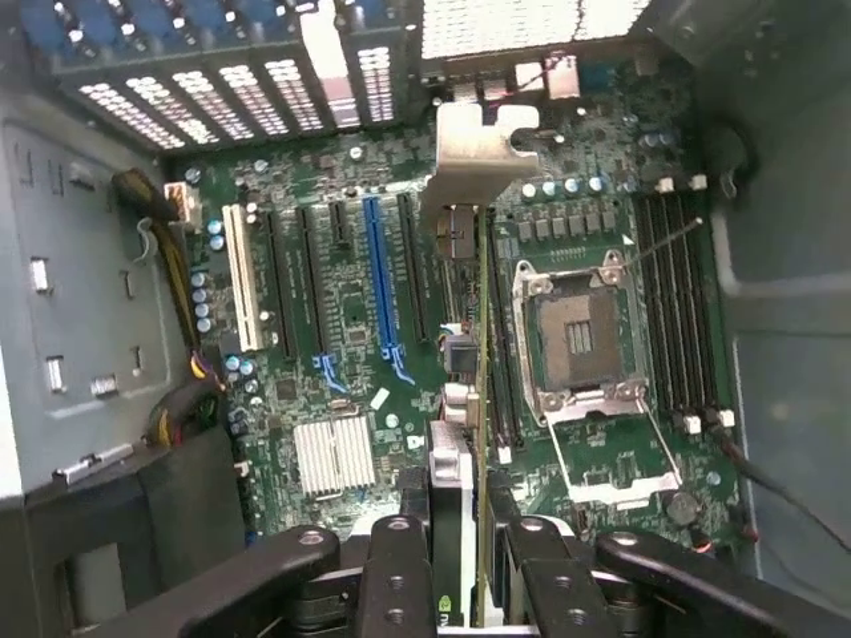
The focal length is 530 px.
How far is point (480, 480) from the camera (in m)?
0.136
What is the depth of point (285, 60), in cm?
22.4
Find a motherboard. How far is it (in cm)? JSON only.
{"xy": [335, 313], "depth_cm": 31.9}
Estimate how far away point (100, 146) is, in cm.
25.1
